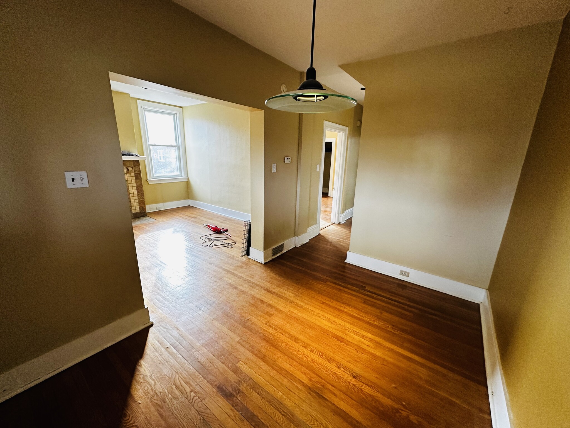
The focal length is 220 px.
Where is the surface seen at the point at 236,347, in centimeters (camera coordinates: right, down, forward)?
(-39, 108, 179)

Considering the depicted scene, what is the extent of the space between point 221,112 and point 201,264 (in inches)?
138

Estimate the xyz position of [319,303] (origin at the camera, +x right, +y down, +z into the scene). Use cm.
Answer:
(37, 96, 238)

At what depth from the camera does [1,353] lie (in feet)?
4.45

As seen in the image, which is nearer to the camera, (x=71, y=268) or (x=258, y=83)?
(x=71, y=268)

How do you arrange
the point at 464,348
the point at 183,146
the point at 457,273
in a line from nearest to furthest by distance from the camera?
1. the point at 464,348
2. the point at 457,273
3. the point at 183,146

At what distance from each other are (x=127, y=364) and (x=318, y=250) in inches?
109

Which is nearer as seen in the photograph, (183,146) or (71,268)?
(71,268)

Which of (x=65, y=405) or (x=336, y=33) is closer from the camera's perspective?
(x=65, y=405)

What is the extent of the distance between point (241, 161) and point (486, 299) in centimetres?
450

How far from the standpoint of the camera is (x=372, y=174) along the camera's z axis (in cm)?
284

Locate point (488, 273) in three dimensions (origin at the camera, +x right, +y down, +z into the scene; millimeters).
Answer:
(2169, 635, 2350)

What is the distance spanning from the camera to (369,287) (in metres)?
2.67

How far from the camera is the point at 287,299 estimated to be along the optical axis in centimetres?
242

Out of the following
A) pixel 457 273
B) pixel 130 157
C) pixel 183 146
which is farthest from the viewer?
pixel 183 146

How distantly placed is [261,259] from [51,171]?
2325mm

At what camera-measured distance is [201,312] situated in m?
2.17

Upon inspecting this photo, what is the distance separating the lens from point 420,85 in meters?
2.38

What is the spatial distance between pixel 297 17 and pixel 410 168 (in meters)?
1.91

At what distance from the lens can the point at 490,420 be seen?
4.37ft

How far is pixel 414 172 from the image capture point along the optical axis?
2.56 metres

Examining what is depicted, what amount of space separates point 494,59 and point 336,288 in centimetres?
272

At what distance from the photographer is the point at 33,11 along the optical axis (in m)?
1.24
